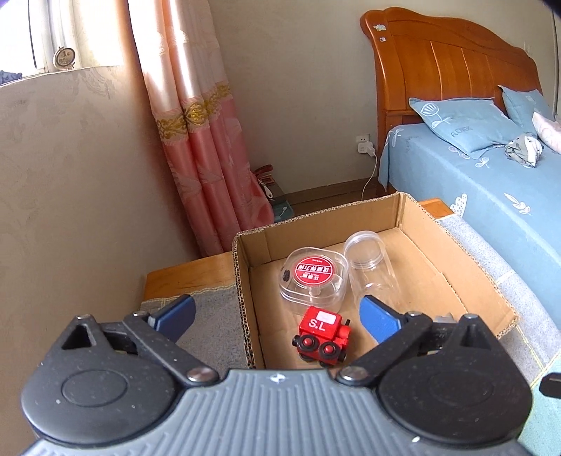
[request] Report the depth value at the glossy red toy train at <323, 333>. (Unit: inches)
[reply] 9.2 inches
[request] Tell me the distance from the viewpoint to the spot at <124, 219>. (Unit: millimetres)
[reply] 376 millimetres
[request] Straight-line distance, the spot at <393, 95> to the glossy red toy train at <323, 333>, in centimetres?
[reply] 118.8 centimetres
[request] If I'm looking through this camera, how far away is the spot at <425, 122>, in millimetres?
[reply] 991 millimetres
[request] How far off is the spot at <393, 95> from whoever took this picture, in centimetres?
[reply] 101.2 centimetres
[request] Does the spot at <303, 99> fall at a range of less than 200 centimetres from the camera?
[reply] yes
